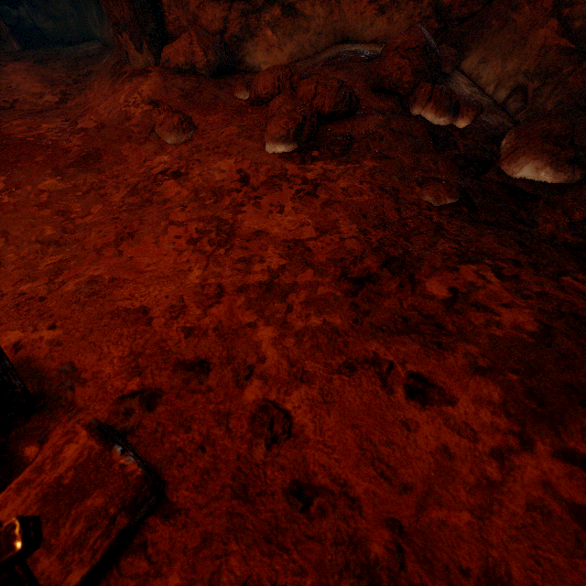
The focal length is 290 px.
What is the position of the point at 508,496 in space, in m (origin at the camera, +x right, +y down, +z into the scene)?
(0.32, 0.30, 0.43)

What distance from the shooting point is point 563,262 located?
83 centimetres

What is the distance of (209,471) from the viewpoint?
499 millimetres

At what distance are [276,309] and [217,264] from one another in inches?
11.8

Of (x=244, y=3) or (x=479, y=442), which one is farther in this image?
(x=244, y=3)

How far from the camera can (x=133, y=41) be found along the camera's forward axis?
181cm

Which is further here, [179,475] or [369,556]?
[179,475]

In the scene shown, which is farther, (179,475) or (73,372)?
(73,372)

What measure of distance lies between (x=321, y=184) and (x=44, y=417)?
3.55 ft

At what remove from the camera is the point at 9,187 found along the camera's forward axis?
139cm

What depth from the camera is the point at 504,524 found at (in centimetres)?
41

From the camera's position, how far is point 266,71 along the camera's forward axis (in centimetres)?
150

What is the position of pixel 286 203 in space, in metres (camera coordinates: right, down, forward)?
(-0.03, -0.33, 1.09)

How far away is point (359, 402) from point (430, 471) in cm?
14

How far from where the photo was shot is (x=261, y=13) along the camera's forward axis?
1.92 m

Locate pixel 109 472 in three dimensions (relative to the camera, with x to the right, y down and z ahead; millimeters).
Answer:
(-284, 277, 453)

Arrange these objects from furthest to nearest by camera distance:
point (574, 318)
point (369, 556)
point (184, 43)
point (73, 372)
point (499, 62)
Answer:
1. point (184, 43)
2. point (499, 62)
3. point (73, 372)
4. point (574, 318)
5. point (369, 556)

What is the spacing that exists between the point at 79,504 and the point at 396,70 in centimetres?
181

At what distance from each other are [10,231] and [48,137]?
876 millimetres

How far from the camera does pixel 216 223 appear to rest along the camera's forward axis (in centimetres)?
108

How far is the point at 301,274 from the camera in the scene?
0.82 metres

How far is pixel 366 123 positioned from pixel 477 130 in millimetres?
537

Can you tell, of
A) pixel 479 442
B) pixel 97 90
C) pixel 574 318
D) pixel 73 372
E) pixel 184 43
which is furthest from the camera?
pixel 97 90
